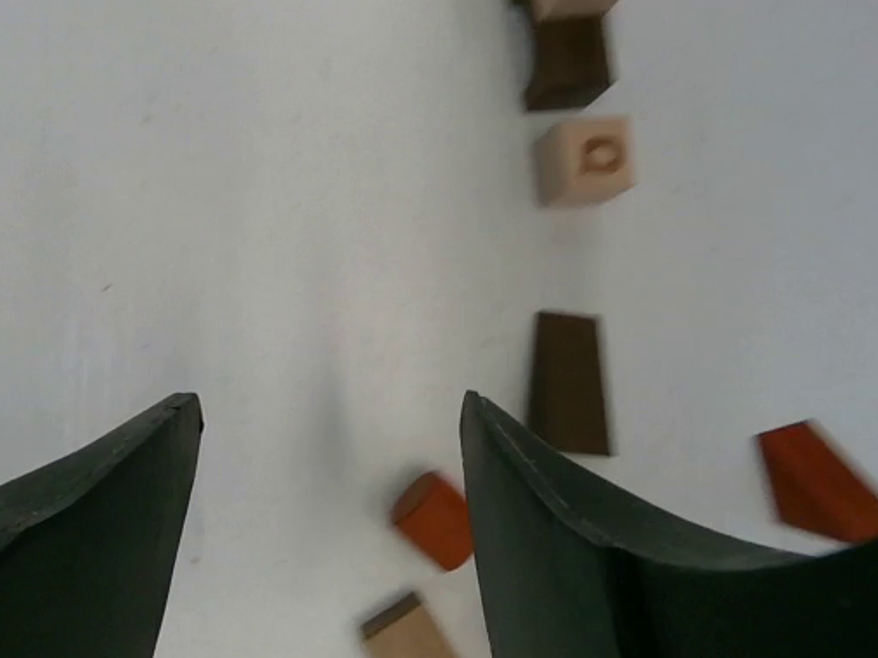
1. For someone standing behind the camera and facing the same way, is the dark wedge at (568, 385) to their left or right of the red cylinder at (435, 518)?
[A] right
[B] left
[A] right
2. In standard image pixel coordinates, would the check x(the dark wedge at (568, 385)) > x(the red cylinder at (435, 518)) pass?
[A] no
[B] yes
[B] yes
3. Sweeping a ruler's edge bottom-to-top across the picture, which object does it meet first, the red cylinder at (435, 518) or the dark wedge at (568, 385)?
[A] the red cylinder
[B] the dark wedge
[A] the red cylinder
